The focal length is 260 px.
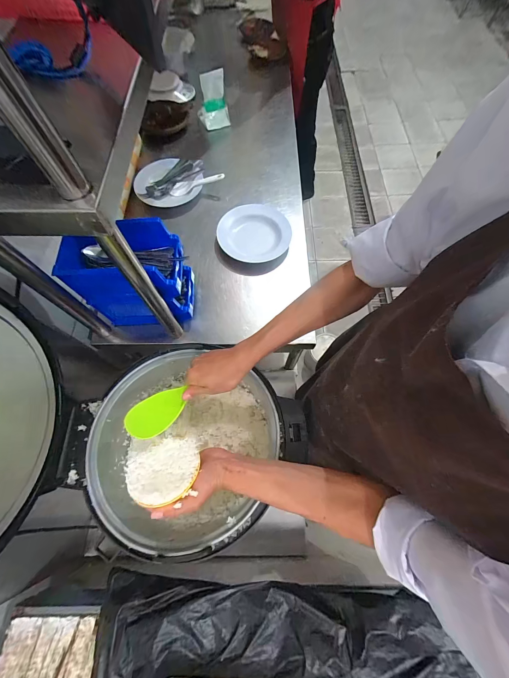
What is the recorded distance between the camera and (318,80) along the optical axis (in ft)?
4.492

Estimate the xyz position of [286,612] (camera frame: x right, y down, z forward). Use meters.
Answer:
(0.057, 0.481, 0.466)

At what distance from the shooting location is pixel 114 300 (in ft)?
2.017

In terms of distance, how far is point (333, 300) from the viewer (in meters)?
0.419

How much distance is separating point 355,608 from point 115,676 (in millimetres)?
406

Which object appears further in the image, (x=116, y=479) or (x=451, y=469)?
(x=116, y=479)

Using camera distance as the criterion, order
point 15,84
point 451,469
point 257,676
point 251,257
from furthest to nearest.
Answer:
point 251,257 > point 257,676 > point 15,84 > point 451,469

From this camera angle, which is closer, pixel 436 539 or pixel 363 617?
pixel 436 539

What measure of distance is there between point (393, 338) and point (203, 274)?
61.5cm

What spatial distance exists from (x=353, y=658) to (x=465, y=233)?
628 mm

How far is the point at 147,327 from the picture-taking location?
2.402 ft

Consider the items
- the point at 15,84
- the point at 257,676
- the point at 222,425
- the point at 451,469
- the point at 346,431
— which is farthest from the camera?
the point at 222,425

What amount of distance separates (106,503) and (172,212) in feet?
2.654

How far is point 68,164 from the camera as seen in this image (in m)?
0.292

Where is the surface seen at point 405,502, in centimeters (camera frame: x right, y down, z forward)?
(18.0, 19.6, 31.7)

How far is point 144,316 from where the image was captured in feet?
2.294

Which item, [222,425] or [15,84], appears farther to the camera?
[222,425]

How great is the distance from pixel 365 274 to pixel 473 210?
18.2 centimetres

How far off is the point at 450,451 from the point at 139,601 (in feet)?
1.915

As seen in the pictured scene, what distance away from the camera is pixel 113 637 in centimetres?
44.8

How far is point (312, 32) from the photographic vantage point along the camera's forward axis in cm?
112.6

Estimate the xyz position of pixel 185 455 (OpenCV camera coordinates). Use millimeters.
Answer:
(-105, 178, 404)

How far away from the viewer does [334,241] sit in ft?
6.081
